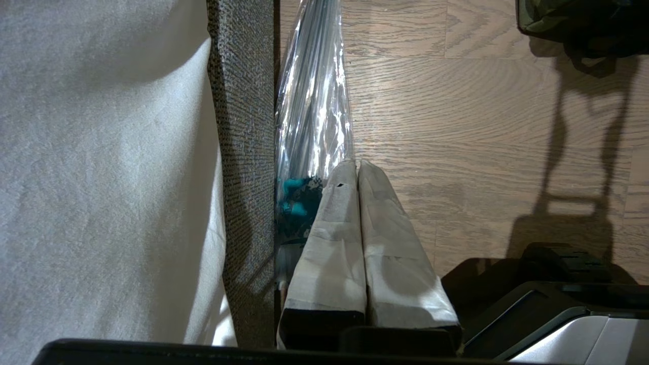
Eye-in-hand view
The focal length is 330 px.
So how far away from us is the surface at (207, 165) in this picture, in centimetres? 19.7 cm
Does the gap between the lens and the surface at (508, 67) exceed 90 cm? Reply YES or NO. NO
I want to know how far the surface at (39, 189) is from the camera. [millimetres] 88 mm
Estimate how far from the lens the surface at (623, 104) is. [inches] 20.2 in
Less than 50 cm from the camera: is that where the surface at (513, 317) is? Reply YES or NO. YES
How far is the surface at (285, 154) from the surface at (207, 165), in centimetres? 27.5 cm
